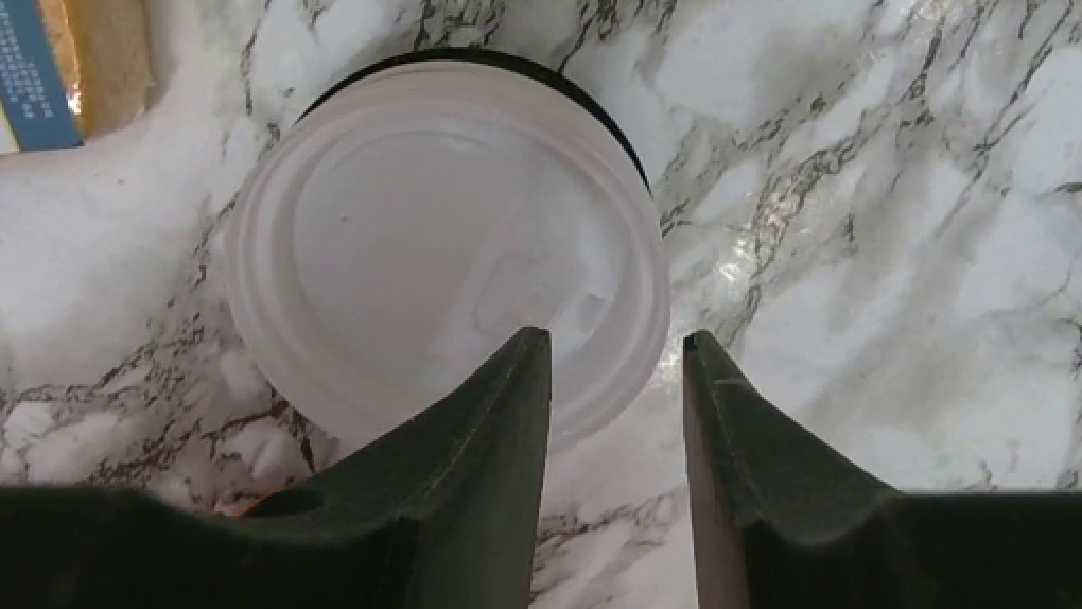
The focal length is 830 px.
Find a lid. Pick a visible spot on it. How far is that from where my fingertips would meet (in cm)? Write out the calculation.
Where the fingertips would meet: pixel (615, 350), depth ≈ 14.9 cm
Lid: pixel (450, 247), depth ≈ 17.5 cm
Ahead = object depth − fingertip depth = 17.5 − 14.9 = 2.6 cm
Right of the fingertips ≈ -3.6 cm
Down from the fingertips ≈ -1.8 cm
Distance = √(ahead² + right² + down²) = √(2.6² + (-3.6)² + (-1.8)²) = 4.8 cm
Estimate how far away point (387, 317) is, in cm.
18.0
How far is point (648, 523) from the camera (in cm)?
25.7
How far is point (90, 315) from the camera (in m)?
0.22
